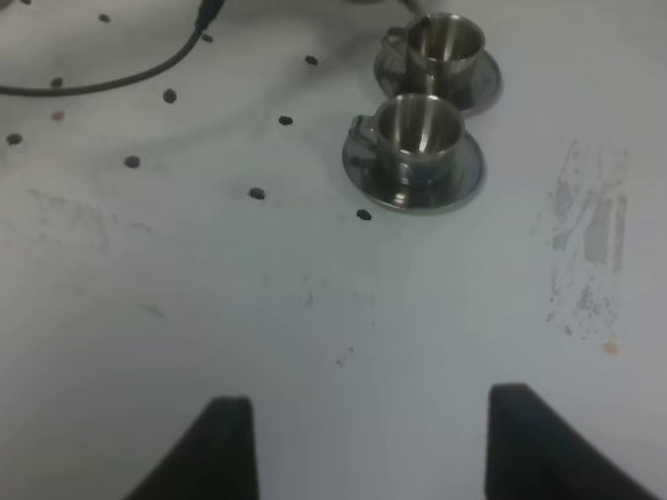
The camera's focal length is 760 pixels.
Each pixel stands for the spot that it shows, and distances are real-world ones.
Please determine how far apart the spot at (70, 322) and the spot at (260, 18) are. 0.317 meters
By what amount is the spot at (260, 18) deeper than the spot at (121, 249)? 0.160 meters
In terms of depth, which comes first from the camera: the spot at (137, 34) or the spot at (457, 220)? the spot at (457, 220)
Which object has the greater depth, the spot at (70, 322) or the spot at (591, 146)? the spot at (591, 146)
